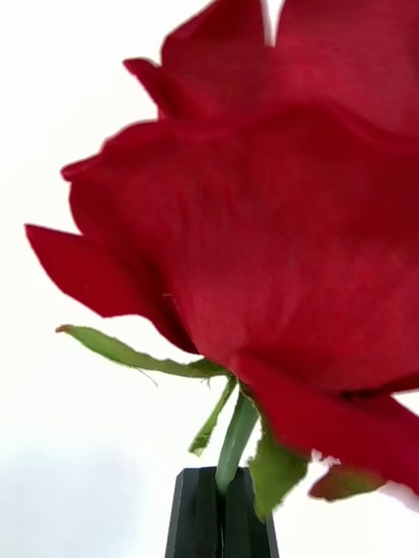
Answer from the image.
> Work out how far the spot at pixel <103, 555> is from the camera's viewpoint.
7.4in
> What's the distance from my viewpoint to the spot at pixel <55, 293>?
8.3in
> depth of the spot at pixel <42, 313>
8.3in
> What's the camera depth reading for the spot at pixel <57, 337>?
8.2in
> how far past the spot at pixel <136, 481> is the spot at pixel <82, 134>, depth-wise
1.1in
